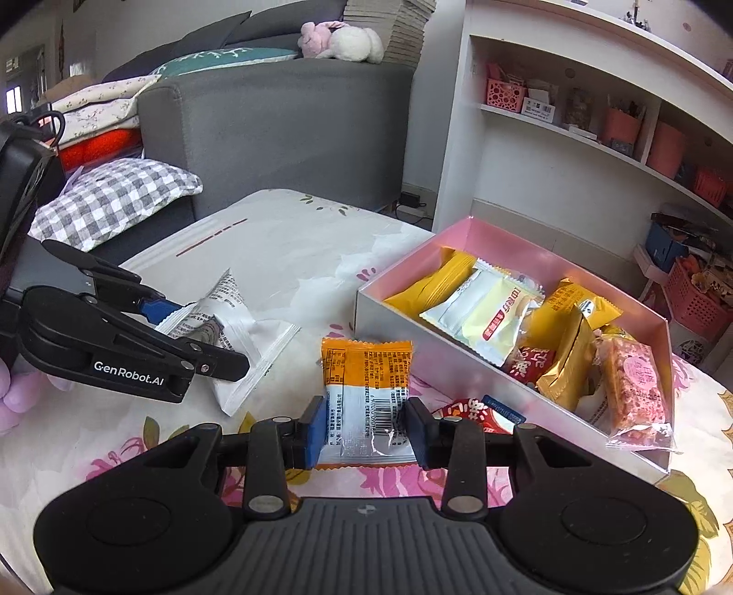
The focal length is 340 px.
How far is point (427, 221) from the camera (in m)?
1.139
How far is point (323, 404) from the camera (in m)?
0.125
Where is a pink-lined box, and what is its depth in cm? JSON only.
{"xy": [412, 329], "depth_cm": 21.8}
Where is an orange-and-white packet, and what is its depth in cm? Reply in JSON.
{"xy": [367, 384], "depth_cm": 13.9}
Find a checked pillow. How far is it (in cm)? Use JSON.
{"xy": [115, 197], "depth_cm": 34.2}
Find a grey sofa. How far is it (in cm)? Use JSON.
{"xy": [284, 128], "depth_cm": 57.2}
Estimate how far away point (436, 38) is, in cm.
79.0
